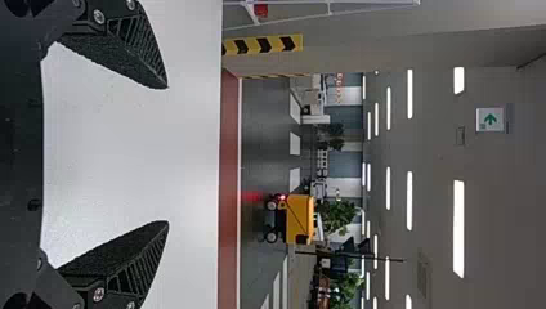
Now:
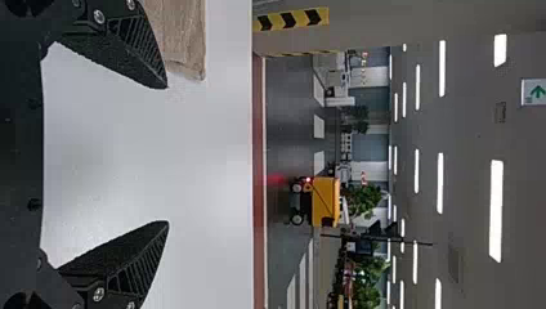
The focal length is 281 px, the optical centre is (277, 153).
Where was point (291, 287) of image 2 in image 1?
[265, 306]
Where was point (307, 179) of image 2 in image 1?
[281, 197]
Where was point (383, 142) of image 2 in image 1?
[357, 159]
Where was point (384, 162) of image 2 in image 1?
[358, 179]
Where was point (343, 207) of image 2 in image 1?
[317, 224]
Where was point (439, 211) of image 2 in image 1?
[409, 228]
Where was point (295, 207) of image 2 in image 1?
[269, 225]
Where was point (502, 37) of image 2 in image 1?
[460, 70]
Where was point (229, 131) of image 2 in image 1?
[196, 171]
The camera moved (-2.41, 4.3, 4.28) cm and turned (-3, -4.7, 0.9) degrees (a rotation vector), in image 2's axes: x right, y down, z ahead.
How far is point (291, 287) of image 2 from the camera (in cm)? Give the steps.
In image 1: (265, 306)
Lens distortion: small
With the camera's turn undone = (265, 306) rotated by (3, 4.7, -0.9) degrees = (290, 287)
Shift in x = 290 - 291 = -1 px, too small to triangulate
Depth ≈ 448.9 cm
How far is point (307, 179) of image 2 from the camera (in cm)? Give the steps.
In image 1: (281, 197)
Lens distortion: small
With the camera's turn undone = (281, 197) rotated by (3, 4.7, -0.9) degrees = (305, 182)
Shift in y = 182 - 179 = 3 px, too small to triangulate
Depth ≈ 436.9 cm
